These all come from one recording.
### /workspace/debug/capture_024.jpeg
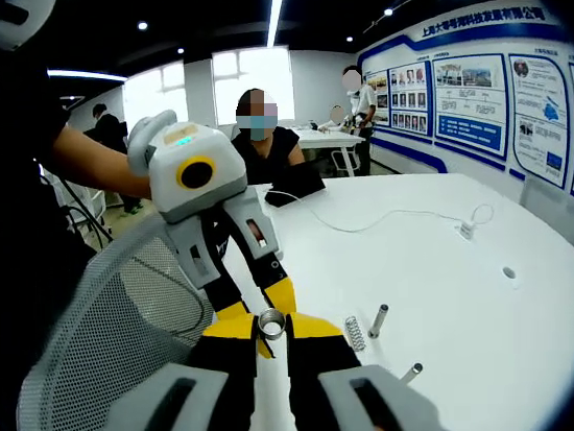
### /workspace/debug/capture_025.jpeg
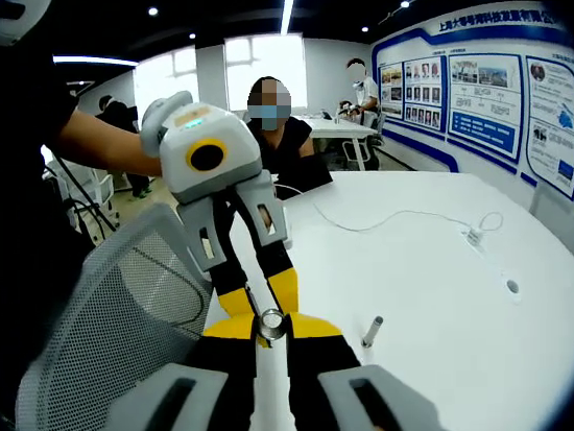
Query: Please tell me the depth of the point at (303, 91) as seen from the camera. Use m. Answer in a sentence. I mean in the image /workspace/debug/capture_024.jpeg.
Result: The point at (303, 91) has a depth from the camera of 4.04 metres.
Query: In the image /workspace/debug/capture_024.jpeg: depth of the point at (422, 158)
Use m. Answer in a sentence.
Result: The distance from the camera to the point at (422, 158) is 2.68 metres.
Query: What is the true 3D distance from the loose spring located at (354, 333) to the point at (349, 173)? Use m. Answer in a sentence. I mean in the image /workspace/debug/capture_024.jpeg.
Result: The direct distance between the loose spring located at (354, 333) and the point at (349, 173) works out to 2.19 metres.
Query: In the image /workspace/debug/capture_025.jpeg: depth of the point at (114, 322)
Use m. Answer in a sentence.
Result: The camera is separated from the point at (114, 322) by 0.19 metres.
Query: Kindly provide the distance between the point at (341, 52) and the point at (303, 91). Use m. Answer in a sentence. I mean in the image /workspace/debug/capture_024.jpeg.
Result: The straight-line distance between the point at (341, 52) and the point at (303, 91) is 1.33 metres.
